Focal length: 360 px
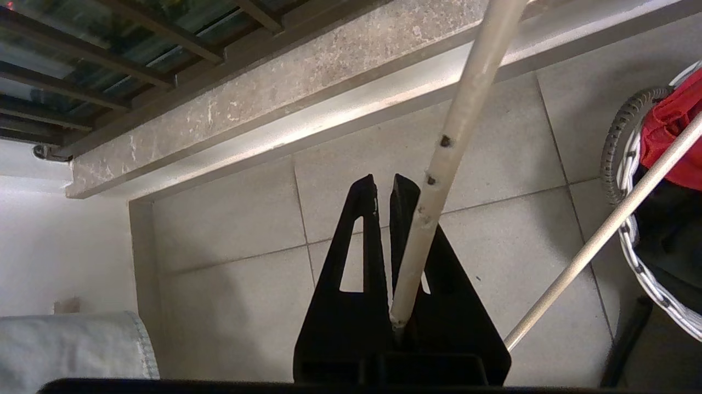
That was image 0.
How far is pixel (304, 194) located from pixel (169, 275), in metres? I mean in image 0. 0.575 metres
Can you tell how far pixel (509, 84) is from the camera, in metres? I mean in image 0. 0.736 metres
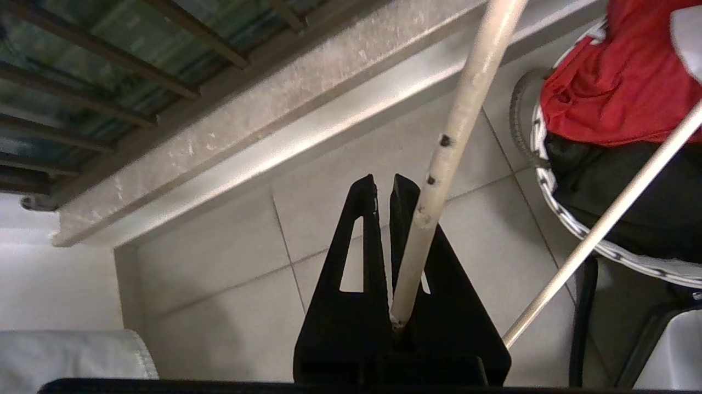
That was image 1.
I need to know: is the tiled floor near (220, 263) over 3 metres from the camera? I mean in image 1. No
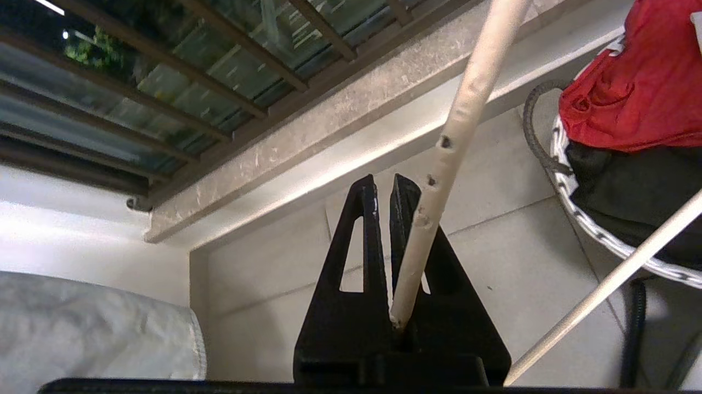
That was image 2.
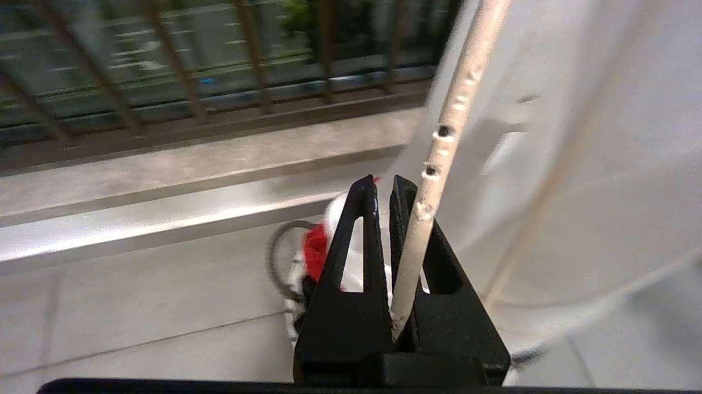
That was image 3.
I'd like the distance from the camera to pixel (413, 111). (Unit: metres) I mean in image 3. 0.816 metres
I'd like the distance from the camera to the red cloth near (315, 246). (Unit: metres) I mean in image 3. 0.596 metres
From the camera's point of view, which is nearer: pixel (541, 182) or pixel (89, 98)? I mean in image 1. Pixel (541, 182)
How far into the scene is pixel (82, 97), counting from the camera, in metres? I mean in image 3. 0.641 metres
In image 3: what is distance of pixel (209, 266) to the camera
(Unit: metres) 0.933 metres
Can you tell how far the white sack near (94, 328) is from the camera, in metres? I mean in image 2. 0.562 metres
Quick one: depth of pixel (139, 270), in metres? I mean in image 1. 1.221 metres
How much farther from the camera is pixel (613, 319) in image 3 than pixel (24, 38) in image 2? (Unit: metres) 0.265 metres
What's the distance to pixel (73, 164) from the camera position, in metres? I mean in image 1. 0.843 metres
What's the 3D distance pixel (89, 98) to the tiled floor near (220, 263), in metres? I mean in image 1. 0.588 metres
